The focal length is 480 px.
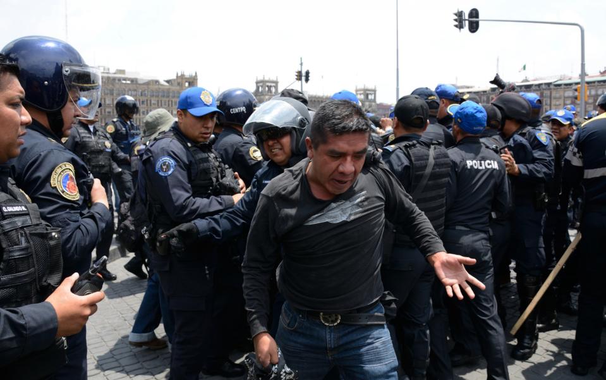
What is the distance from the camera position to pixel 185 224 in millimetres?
3115

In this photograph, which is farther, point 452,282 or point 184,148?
point 184,148

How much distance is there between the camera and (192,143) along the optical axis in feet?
11.6

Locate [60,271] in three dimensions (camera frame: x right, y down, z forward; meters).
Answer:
(-1.03, 0.35, 2.03)

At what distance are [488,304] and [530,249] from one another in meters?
1.21

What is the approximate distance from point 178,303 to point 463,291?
2.49 metres

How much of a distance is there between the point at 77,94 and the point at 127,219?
5.16 ft

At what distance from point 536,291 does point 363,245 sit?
293cm

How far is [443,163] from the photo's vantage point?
11.9 ft

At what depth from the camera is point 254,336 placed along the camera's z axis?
7.50ft

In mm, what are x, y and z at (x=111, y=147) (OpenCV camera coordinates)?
(-3032, -670, 7570)

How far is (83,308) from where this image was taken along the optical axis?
1834 millimetres

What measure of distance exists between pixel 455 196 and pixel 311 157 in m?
1.86

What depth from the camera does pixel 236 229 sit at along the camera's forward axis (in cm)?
332

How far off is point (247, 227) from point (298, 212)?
1.10m

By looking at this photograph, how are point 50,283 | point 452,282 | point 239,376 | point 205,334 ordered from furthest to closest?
point 239,376
point 205,334
point 452,282
point 50,283

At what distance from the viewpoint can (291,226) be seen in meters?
2.36

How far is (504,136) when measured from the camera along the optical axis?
5031 millimetres

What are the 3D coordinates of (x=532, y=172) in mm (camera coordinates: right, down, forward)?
(2176, -162, 4535)

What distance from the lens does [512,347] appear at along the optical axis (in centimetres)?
454

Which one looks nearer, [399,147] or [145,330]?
[399,147]

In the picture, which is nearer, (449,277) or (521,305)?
(449,277)

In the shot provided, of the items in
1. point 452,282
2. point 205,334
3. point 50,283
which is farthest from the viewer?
point 205,334
